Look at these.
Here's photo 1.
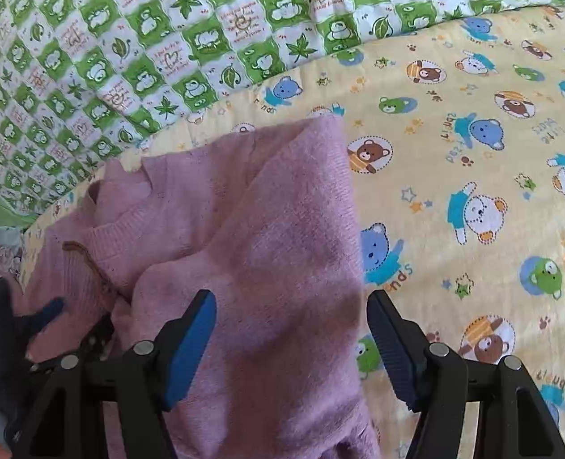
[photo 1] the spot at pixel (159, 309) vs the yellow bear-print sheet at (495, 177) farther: the spot at pixel (159, 309)
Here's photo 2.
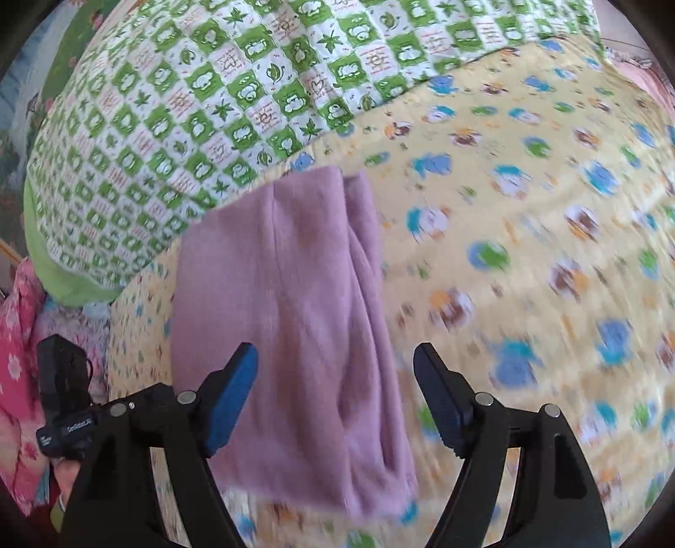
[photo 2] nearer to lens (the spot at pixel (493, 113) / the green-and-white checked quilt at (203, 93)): the spot at pixel (493, 113)
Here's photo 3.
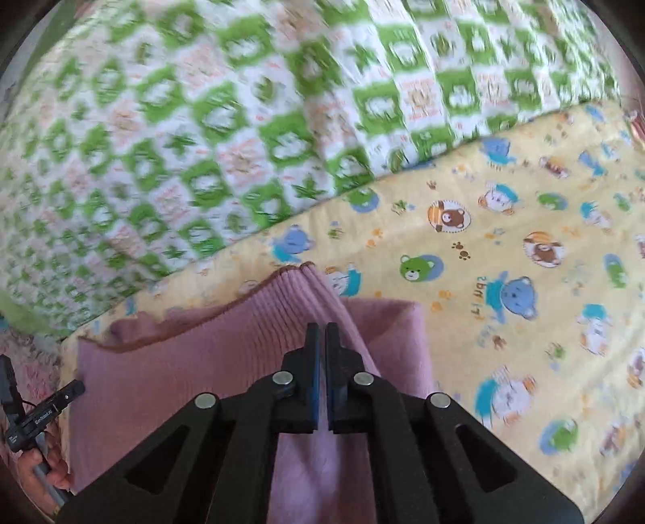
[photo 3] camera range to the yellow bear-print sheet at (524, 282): 11.0 cm
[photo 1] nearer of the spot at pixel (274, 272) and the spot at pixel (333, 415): the spot at pixel (333, 415)
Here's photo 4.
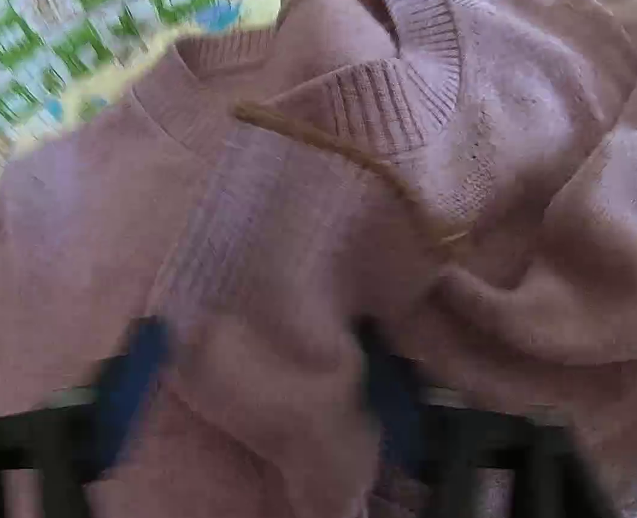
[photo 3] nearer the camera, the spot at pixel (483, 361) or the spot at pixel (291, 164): the spot at pixel (483, 361)
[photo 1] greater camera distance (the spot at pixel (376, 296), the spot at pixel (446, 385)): the spot at pixel (376, 296)
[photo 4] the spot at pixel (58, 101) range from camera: 20.9 cm
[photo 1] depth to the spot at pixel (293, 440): 9.8 cm
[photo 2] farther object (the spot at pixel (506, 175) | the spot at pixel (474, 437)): the spot at pixel (506, 175)
